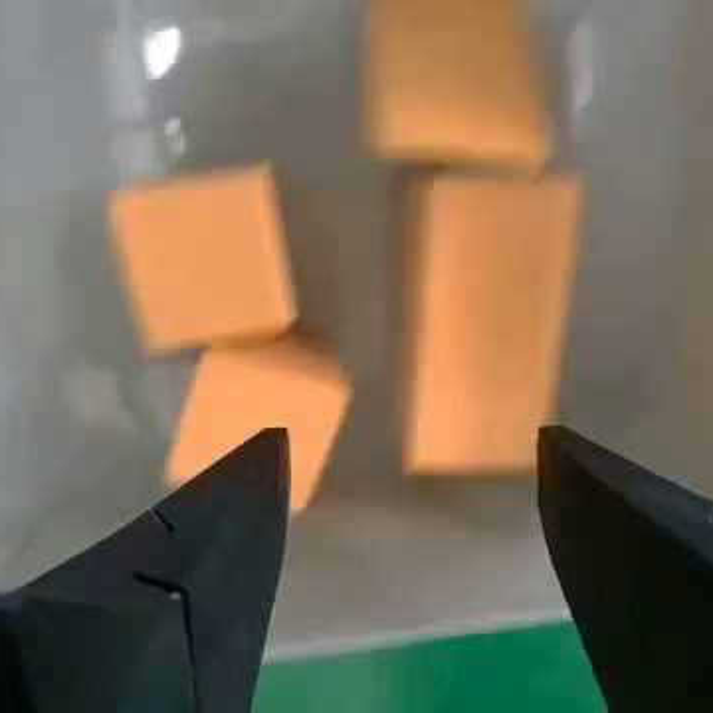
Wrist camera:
- If this photo were flipped top to bottom, would the orange cube at [456, 40] appear to the right or left of the tan block at [266, 385]?
- Right.
- After rotating the picture half a turn, is the tan block at [266, 385] on the left or right of the orange cube at [456, 40]?
- Right.
- Cropping in from just one edge, from which edge, top or bottom, would the tan block at [266, 385] survive longer than the orange cube at [456, 40]?
- Top.
